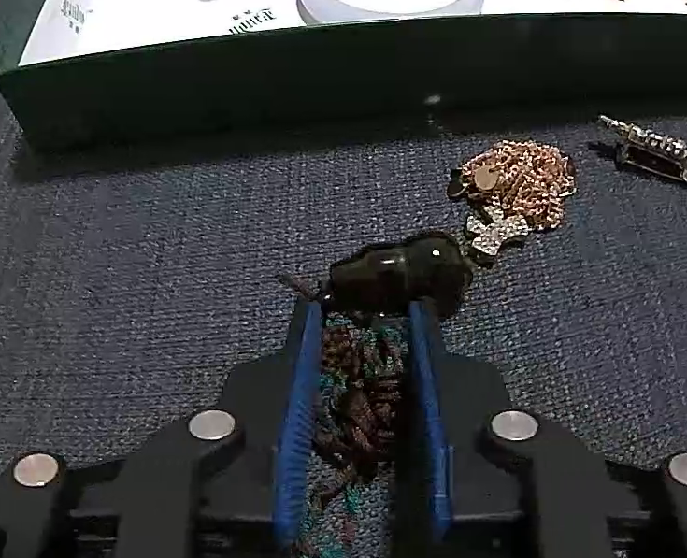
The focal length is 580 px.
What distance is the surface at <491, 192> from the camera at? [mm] Its depth is about 145 millimeters.
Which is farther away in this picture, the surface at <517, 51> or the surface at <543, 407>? The surface at <517, 51> is deeper.
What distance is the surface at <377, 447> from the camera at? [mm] Approximately 117 millimeters.
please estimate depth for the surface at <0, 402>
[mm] The depth is 122 millimeters.
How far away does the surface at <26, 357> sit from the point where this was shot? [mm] The depth is 128 millimeters.
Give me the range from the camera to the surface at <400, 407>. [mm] It's roughly 121 millimeters from the lens.
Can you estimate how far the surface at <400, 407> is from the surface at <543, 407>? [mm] I get 32 millimeters.
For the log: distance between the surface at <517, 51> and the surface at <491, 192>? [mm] The distance is about 41 millimeters.
